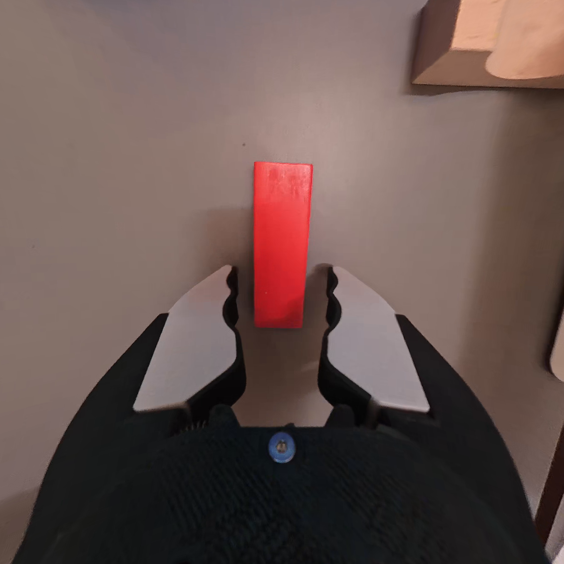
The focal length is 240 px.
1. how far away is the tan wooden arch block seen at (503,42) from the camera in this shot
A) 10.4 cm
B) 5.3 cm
A
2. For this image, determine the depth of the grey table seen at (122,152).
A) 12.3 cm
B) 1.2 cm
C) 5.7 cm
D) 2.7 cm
A
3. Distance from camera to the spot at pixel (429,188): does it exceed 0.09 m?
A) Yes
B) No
A
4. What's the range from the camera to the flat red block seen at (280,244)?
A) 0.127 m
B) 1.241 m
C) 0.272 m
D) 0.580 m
A
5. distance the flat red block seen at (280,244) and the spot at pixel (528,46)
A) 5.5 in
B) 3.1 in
A
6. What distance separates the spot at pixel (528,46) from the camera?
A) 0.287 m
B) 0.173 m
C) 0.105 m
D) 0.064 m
C
